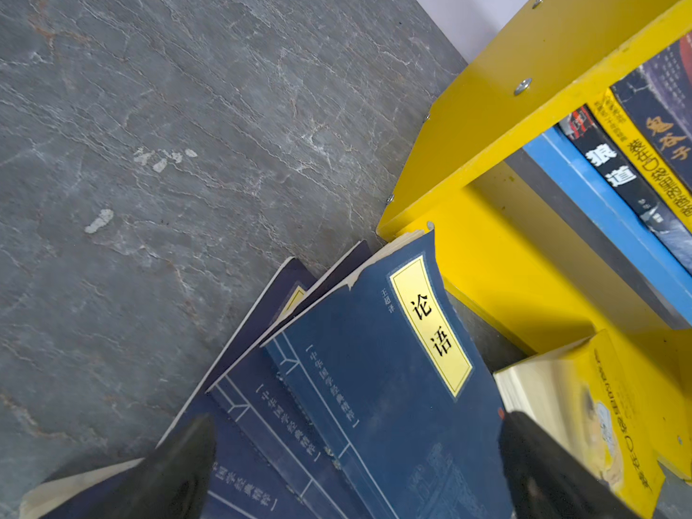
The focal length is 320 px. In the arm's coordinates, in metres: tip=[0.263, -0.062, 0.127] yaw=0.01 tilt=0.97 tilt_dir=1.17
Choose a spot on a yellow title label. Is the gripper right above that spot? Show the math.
Yellow title label: at (410, 282)
Where the gripper would land: (262, 420)
Gap right in the picture: about 0.089 m
Gap up in the picture: about 0.077 m
Picture right, in the arm's axes = (cos(yaw), sin(yaw)) = (cos(0.01), sin(0.01)) = (1.000, 0.010)
Picture up, in the arm's axes = (-sin(yaw), cos(yaw)) = (-0.010, 1.000)
Move = gap right * picture right + gap up * picture up = 0.089 * (1.000, 0.010) + 0.077 * (-0.010, 1.000) = (0.088, 0.078) m
Target = tip + move = (0.263, -0.062) + (0.088, 0.078) = (0.351, 0.016) m
Distance to move = sqrt(0.088^2 + 0.078^2) = 0.118 m
Lined up (within 0.02 m)? 0.118 >= 0.02, so no
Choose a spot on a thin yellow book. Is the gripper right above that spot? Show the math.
Thin yellow book: at (568, 387)
Where the gripper would land: (262, 420)
Gap right in the picture: about 0.233 m
Gap up in the picture: about 0.015 m
Picture right, in the arm's axes = (cos(yaw), sin(yaw)) = (cos(0.01), sin(0.01)) = (1.000, 0.010)
Picture up, in the arm's axes = (-sin(yaw), cos(yaw)) = (-0.010, 1.000)
Move = gap right * picture right + gap up * picture up = 0.233 * (1.000, 0.010) + 0.015 * (-0.010, 1.000) = (0.233, 0.017) m
Target = tip + move = (0.263, -0.062) + (0.233, 0.017) = (0.496, -0.045) m
Distance to move = sqrt(0.233^2 + 0.017^2) = 0.234 m
Lined up (within 0.02 m)? 0.234 >= 0.02, so no
